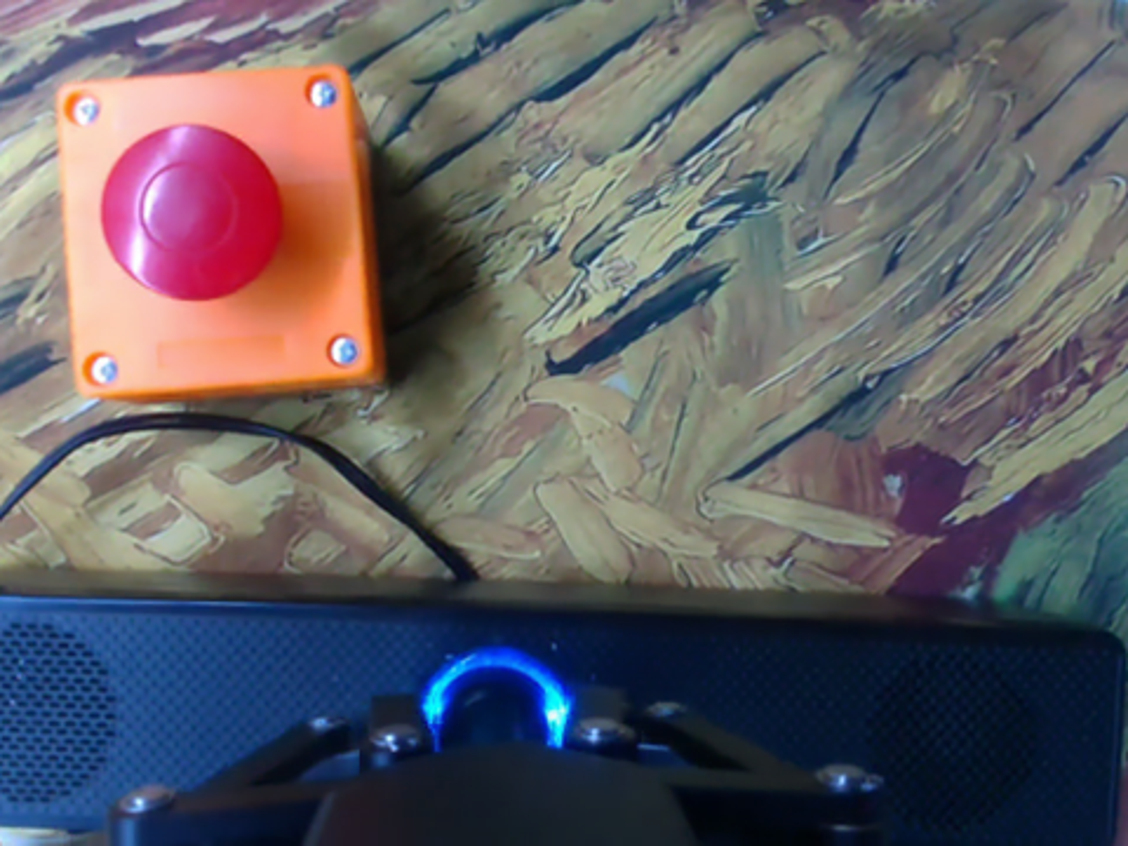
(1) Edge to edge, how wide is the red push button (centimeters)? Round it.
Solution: 4
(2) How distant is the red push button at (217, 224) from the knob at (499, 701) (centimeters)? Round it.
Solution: 13
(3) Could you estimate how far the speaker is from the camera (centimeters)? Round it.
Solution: 27
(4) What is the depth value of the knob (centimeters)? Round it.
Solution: 26
